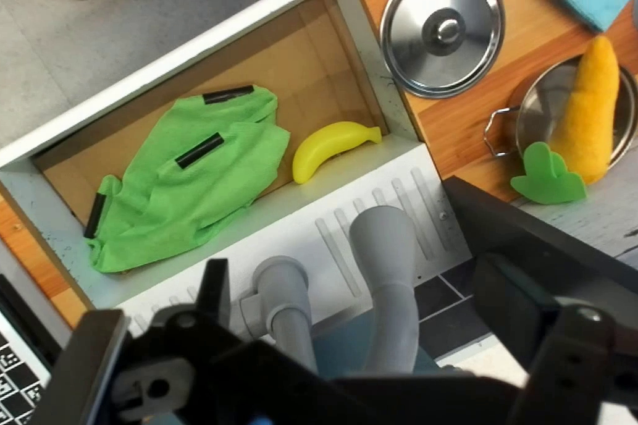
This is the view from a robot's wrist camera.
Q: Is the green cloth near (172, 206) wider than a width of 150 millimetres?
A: no
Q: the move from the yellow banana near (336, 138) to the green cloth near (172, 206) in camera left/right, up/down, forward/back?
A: 168 millimetres to the left, 68 millimetres down, 11 millimetres forward
